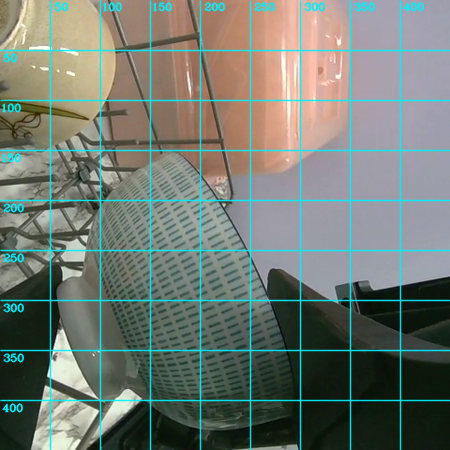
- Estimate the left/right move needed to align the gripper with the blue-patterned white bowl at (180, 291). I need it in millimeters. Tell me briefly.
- Roughly 6 millimeters right for the blue-patterned white bowl at (180, 291).
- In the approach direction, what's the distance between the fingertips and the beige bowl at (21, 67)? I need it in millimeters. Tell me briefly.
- 109 millimeters.
